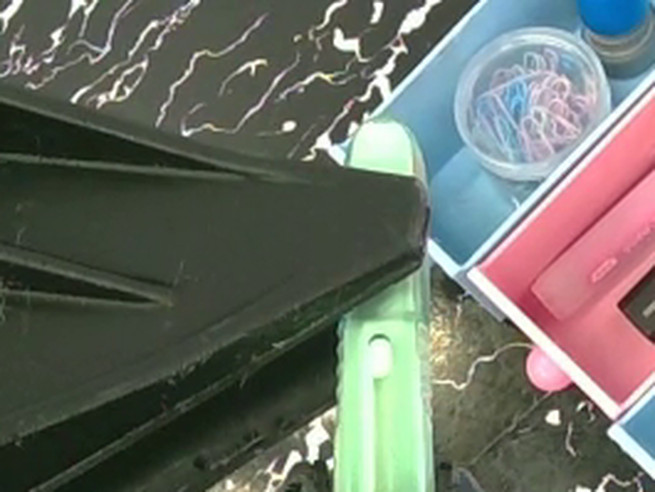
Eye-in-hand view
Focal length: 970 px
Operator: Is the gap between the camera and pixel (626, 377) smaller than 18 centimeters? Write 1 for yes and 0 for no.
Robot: 0
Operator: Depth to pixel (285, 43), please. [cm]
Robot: Approximately 49.0 centimeters.
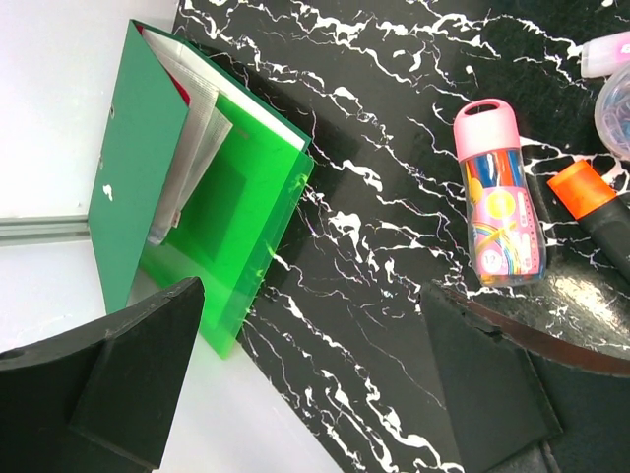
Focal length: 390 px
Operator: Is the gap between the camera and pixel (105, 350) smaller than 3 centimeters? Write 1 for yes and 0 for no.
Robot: 0
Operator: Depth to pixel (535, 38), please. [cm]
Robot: Approximately 27.5 centimeters.
